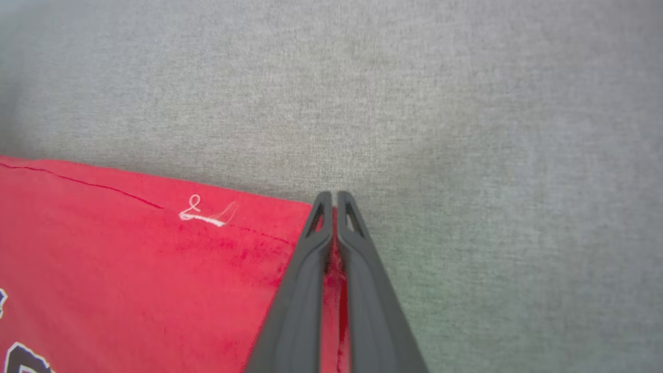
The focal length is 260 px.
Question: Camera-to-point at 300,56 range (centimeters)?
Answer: 15.2 cm.

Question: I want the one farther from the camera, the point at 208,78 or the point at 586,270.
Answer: The point at 208,78.

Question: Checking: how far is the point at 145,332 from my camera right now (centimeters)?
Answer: 12.7 cm.

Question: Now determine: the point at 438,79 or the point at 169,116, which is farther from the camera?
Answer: The point at 169,116.

